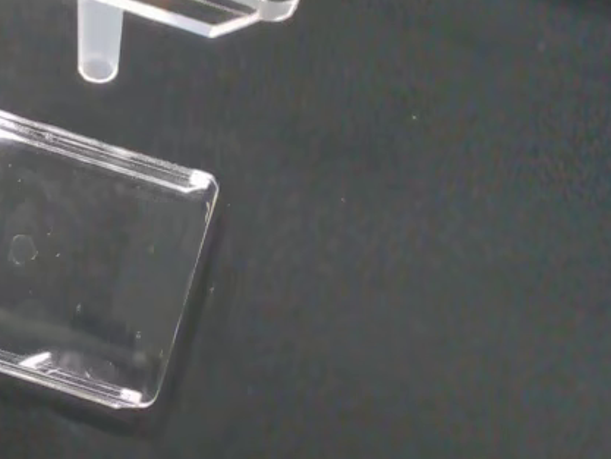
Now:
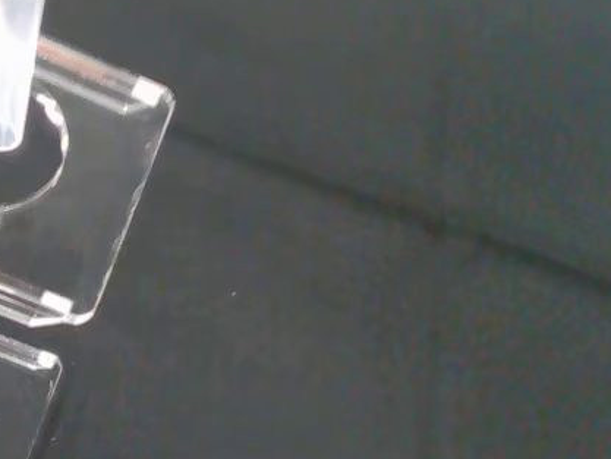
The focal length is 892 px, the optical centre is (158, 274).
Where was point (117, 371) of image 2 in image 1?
[282, 189]
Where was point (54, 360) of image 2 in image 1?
[209, 179]
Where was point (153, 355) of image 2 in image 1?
[321, 169]
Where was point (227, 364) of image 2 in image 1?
[410, 174]
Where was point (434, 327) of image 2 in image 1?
out of view
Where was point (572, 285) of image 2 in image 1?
out of view
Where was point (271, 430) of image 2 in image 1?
[469, 245]
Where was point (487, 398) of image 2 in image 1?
out of view
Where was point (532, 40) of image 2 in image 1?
out of view
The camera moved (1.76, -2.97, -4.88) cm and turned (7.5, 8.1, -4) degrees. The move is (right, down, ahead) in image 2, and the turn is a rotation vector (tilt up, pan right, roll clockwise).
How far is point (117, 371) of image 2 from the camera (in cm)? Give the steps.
In image 1: (282, 189)
Lens distortion: small
Corrected for the turn = (282, 189) rotated by (-7.5, -8.1, 4) degrees = (156, 311)
Disparity in y = 311 - 371 = -60 px
Pixels from centre = 311 - 274 = 37 px
Depth = (focal length × move down - pixels from centre × move ahead) / disparity = (892 × (-2.97) - 37 × (-4.88)) / (-60) = (-2649.24 - (-180.56)) / (-60) = -2468.68 / (-60) = 41.1 cm
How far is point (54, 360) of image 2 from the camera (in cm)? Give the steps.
In image 1: (209, 179)
Lens distortion: small
Corrected for the turn = (209, 179) rotated by (-7.5, -8.1, 4) degrees = (85, 296)
Disparity in y = 296 - 360 = -64 px
Pixels from centre = 296 - 274 = 22 px
Depth = (focal length × move down - pixels from centre × move ahead) / disparity = (892 × (-2.97) - 22 × (-4.88)) / (-64) = (-2649.24 - (-107.36)) / (-64) = -2541.88 / (-64) = 39.7 cm
